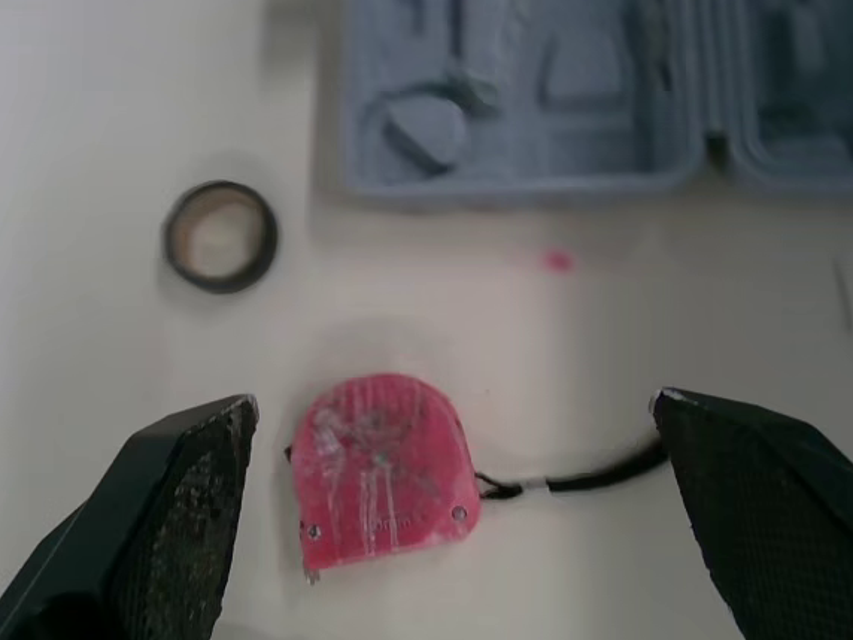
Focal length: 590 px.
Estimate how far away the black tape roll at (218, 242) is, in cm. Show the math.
Real size ≈ 3.9 cm
Endpoints: (197, 286), (246, 187)
Size in pixels = √((246 - 197)² + (286 - 187)²) = 110 px
Depth = focal length × real size / size in pixels = 590 × 3.9 / 110 = 20.9 cm
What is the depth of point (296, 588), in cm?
18.3
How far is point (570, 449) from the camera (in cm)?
18.2
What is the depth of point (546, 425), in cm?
18.5
